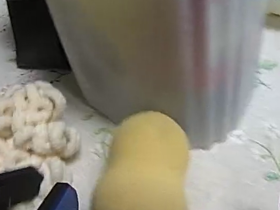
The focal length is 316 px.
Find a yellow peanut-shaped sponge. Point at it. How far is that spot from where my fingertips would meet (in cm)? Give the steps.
Where the fingertips would meet: at (180, 190), depth ≈ 12.9 cm
Yellow peanut-shaped sponge: at (143, 184), depth ≈ 11.5 cm
Forward = object depth - fingertip depth = 11.5 - 12.9 = -1.4 cm
Right of the fingertips ≈ -1.4 cm
Down from the fingertips ≈ -0.6 cm
Total distance = √(forward² + right² + down²) = √((-1.4)² + (-1.4)² + (-0.6)²) = 2.1 cm
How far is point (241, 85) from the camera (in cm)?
15.2
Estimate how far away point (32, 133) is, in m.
0.144
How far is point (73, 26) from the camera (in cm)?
13.8
